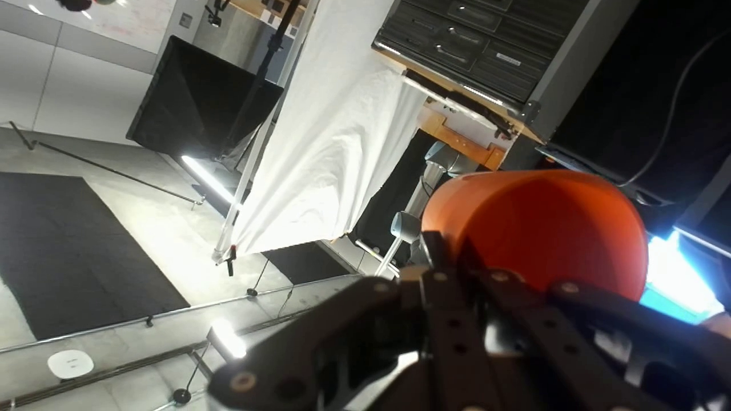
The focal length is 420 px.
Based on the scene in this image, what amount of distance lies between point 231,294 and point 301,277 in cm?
90.2

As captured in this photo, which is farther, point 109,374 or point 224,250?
point 109,374

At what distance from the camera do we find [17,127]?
13.637 feet

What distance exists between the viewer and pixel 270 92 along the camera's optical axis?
53.51 inches

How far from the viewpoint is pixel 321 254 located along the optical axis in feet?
16.639

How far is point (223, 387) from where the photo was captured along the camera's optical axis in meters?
0.082

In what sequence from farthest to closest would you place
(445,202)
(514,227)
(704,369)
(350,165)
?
(350,165), (514,227), (445,202), (704,369)

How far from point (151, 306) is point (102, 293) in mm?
346

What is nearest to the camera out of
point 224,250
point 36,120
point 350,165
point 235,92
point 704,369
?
point 704,369

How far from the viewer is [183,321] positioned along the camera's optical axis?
10.707 feet

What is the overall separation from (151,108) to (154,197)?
358.5 cm

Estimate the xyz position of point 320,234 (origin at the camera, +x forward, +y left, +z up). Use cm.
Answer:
(225.6, 25.0, -14.0)

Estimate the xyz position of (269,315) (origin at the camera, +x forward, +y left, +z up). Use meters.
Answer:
(3.801, 0.887, -0.978)

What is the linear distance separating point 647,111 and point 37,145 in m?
4.956

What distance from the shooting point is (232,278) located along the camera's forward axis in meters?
3.975

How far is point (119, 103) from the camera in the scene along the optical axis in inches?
183.18

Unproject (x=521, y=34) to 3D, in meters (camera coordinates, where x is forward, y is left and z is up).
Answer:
(1.295, -0.478, 0.538)

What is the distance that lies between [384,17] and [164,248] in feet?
10.143

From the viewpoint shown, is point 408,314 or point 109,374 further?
point 109,374

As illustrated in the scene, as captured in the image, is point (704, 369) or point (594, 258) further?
point (594, 258)

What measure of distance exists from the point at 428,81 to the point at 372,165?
31.38 inches

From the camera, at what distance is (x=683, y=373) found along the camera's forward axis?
96mm

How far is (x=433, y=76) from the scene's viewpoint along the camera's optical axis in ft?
4.828
